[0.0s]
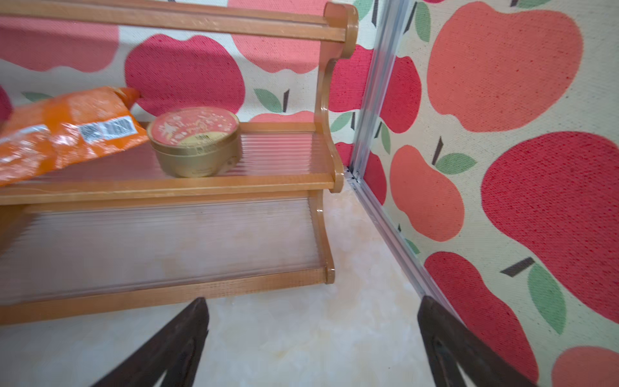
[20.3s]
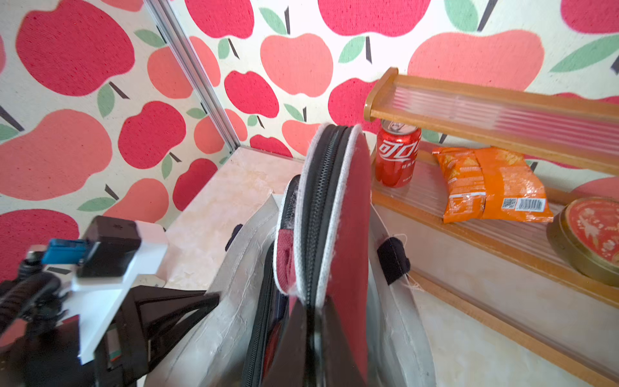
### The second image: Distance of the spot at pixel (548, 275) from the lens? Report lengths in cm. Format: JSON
{"answer_cm": 28.1}

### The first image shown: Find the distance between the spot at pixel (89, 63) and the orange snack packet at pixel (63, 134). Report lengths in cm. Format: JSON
{"answer_cm": 19.7}

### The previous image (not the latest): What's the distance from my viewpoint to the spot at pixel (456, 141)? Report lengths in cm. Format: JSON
{"answer_cm": 33.2}

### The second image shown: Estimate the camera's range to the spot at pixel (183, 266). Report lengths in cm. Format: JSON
{"answer_cm": 54.7}

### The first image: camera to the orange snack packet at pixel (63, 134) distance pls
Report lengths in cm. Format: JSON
{"answer_cm": 22.2}

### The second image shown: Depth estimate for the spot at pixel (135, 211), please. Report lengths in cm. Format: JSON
{"answer_cm": 59.1}

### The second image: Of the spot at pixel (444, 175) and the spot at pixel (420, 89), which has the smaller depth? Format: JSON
{"answer": "spot at pixel (420, 89)"}

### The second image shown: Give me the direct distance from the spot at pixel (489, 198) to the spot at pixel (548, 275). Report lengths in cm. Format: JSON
{"answer_cm": 11.1}

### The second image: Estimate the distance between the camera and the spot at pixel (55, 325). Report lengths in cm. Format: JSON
{"answer_cm": 15.0}

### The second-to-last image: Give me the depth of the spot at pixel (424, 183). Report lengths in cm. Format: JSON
{"answer_cm": 40.0}

